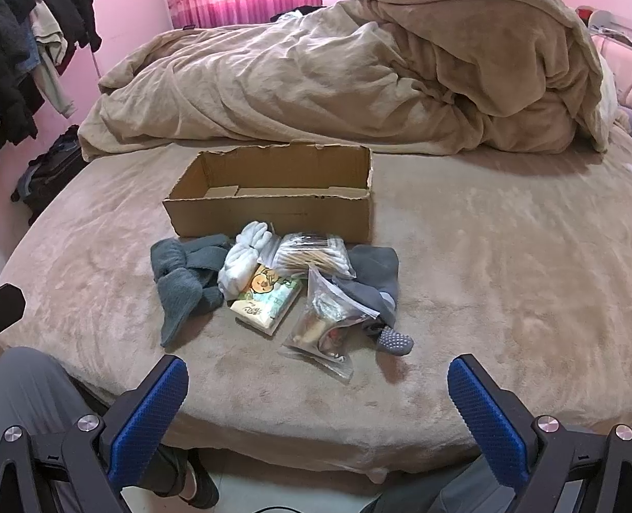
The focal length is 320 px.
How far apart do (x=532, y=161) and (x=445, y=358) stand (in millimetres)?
483

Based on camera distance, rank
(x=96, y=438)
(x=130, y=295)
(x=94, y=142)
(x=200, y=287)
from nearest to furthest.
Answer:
(x=96, y=438)
(x=200, y=287)
(x=130, y=295)
(x=94, y=142)

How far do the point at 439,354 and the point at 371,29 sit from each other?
528 mm

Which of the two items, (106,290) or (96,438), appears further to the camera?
(106,290)

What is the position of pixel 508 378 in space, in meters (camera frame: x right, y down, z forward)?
(0.188, 0.118, 0.250)

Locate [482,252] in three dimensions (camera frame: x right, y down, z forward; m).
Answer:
(0.205, -0.006, 0.351)

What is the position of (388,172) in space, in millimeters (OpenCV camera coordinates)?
(116, -135, 488)

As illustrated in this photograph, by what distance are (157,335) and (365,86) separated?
476 mm

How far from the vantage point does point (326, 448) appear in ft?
0.922

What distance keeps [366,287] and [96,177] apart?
0.684m

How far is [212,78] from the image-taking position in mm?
546

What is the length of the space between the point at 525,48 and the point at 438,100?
210 millimetres

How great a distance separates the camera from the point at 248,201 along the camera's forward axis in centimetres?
34.1

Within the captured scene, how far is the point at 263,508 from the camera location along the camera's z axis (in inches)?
21.56

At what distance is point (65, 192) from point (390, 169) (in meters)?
0.738

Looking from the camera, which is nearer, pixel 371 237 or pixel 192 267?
pixel 192 267

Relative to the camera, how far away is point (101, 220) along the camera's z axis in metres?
0.470

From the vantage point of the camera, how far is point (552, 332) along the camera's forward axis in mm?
270

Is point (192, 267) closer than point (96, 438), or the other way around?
point (96, 438)

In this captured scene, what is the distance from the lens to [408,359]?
0.919ft

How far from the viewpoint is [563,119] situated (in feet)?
1.577

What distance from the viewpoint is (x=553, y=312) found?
28.6 cm

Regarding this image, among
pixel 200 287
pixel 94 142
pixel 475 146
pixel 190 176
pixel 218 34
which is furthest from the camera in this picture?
pixel 218 34
